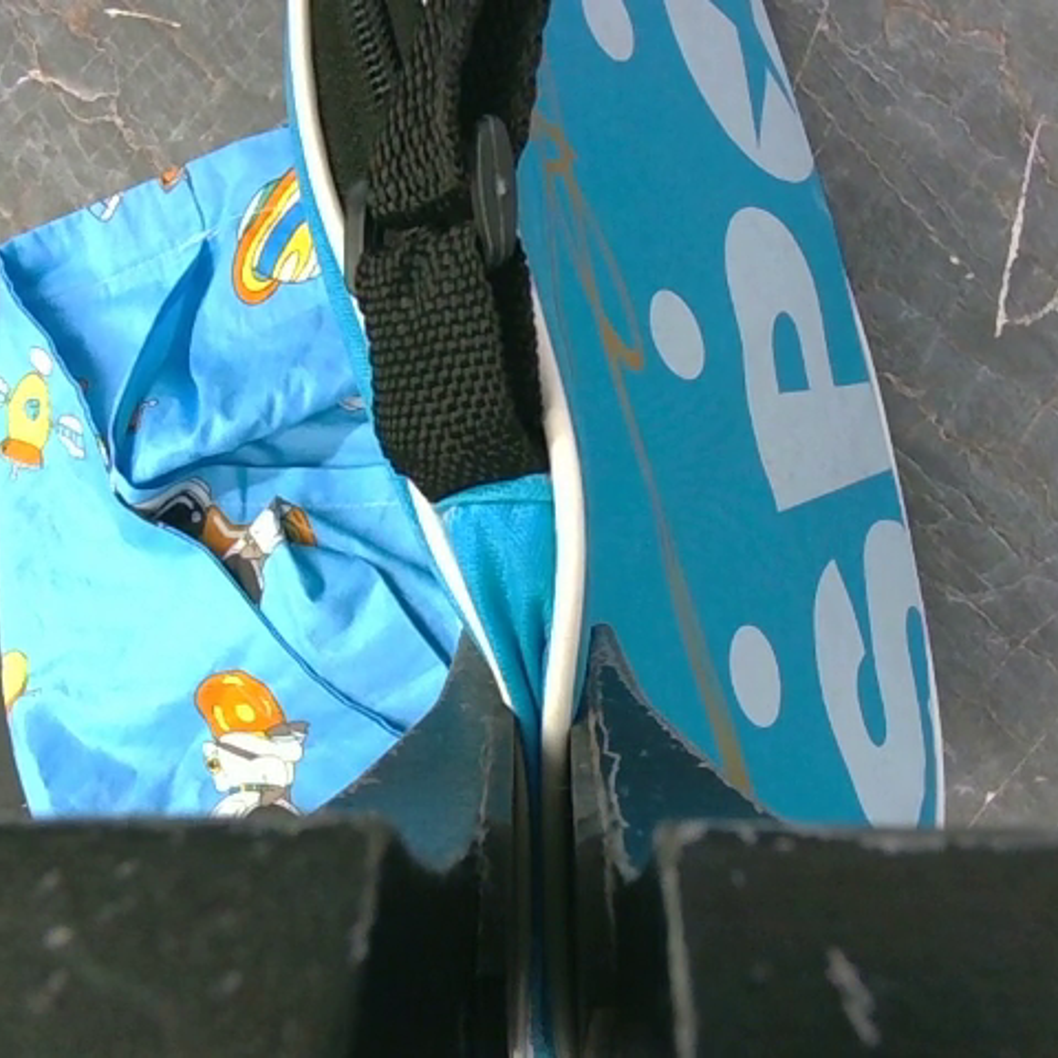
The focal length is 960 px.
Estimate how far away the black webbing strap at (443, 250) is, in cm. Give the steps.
Physical size ≈ 1.9 cm
Endpoints: (347, 250), (521, 250)
Apparent size = 521 - 347 = 174 px
Distance = focal length × physical size / apparent size = 960 × 1.9 / 174 = 10.5 cm
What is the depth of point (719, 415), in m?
0.187
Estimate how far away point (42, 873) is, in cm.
3.3
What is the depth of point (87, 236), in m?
0.363
